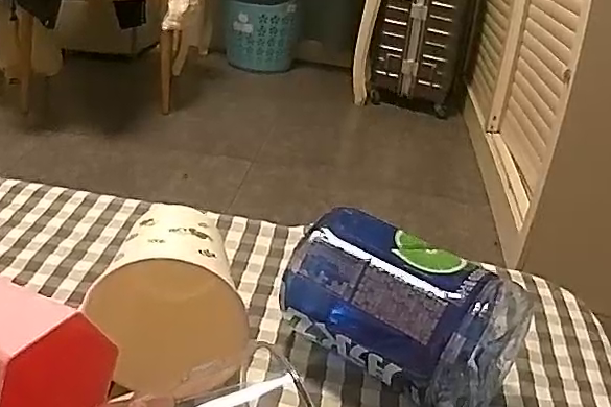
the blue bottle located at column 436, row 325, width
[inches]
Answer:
Roughly 2.5 in.
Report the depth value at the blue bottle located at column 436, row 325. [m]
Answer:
I'd estimate 0.261 m.
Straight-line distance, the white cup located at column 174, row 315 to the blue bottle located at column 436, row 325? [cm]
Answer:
Estimated: 11.0 cm.
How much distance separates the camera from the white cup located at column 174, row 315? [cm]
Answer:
Maybe 26.7 cm.
